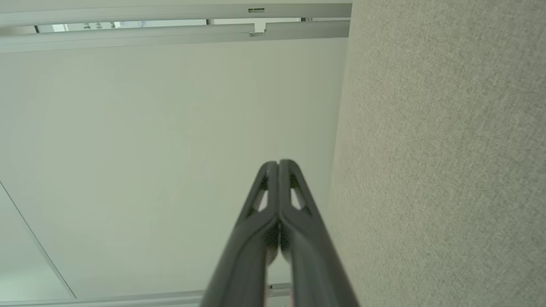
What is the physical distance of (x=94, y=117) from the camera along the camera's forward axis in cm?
79.7

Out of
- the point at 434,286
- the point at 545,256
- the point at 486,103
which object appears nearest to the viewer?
the point at 545,256

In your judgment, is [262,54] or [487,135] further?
[262,54]

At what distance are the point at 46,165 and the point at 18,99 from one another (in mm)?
202

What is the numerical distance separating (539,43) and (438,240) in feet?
0.471

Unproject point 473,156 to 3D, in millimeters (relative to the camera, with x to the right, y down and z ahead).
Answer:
(120, 2, 190)

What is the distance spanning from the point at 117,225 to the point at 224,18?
74.1cm

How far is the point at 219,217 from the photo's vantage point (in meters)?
1.037

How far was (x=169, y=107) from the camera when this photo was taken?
0.802 m

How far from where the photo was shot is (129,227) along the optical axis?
1026 millimetres

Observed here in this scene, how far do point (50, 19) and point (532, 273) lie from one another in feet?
2.813

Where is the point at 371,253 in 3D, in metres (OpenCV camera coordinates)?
(0.111, 0.113, 0.360)

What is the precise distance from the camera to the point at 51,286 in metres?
1.114

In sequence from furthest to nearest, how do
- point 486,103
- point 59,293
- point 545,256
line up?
point 59,293, point 486,103, point 545,256

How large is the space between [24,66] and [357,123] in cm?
76.8

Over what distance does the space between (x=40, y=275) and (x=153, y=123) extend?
0.750 meters

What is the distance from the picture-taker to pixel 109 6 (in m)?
0.660

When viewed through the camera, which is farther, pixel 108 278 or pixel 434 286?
pixel 108 278

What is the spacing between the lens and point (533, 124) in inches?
5.90

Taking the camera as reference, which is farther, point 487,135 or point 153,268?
point 153,268

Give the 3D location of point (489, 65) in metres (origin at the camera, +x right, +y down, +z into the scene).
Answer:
(0.119, -0.048, 0.172)

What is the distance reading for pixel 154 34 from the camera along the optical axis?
2.281 ft

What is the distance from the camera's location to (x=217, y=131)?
0.852 metres
